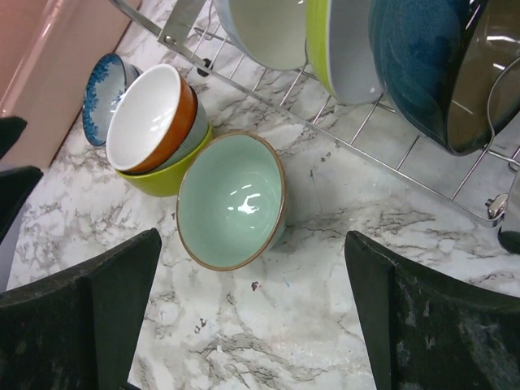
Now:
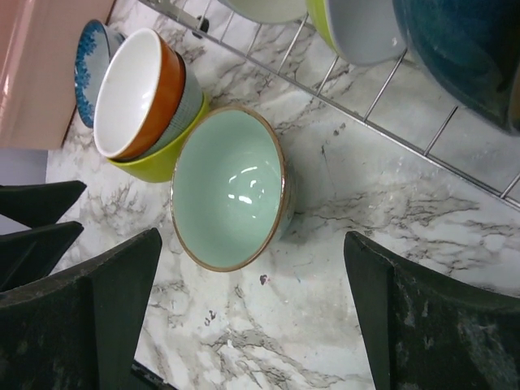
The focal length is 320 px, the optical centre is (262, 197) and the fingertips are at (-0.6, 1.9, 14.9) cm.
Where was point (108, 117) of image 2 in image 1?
[121, 136]
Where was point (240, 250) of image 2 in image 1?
[238, 254]
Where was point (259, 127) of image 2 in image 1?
[263, 150]
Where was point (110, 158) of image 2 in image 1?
[121, 170]
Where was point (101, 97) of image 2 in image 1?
[115, 118]
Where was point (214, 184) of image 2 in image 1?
[216, 197]
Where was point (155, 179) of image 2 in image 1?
[158, 194]
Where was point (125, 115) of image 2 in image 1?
[139, 135]
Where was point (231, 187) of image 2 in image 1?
[231, 200]
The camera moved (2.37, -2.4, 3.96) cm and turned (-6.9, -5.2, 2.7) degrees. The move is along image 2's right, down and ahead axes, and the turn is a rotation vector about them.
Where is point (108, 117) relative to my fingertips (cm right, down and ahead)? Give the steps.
Same point in image 1: (121, 136)
Lens distortion: small
Corrected for the turn = (121, 136) rotated by (6.9, 5.2, -2.7) degrees = (147, 104)
Shift in x = 147 - 108 = 39 px
Pixels from centre = 147 - 262 = -115 px
Depth = (focal length * move right - pixels from centre * move ahead) / shift = (320 * 2.37 - (-115) * 3.96) / 39 = (758.4 - (-455.4)) / 39 = 1213.8 / 39 = 31.1 cm
Right of the camera: about -15.1 cm
Down from the camera: about -7.8 cm
From the fingertips = (right, down, depth) - fingertips = (-15.1, -7.8, 31.1) - (-0.6, 1.9, 14.9) = (-14.5, -9.7, 16.2) cm
Would the fingertips close on that exact spot? no
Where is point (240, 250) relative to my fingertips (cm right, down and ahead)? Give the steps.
Same point in image 1: (238, 254)
Lens distortion: small
Corrected for the turn = (238, 254) rotated by (6.9, 5.2, -2.7) degrees = (269, 215)
Shift in y = 215 - 250 = -35 px
Pixels from centre = 215 - 197 = 18 px
Depth = (focal length * move down - pixels from centre * move ahead) / shift = (320 * (-2.4) - 18 * 3.96) / (-35) = (-768 - 71.28) / (-35) = -839.28 / (-35) = 24.0 cm
Right of the camera = (x - centre x) * depth / focal length = (240 - 262) * 24.0 / 320 = -1.6 cm
Down from the camera = (y - centre y) * depth / focal length = (250 - 197) * 24.0 / 320 = 4.0 cm
From the fingertips = (right, down, depth) - fingertips = (-1.6, 4.0, 24.0) - (-0.6, 1.9, 14.9) = (-1.0, 2.1, 9.1) cm
Would the fingertips close on that exact spot? no
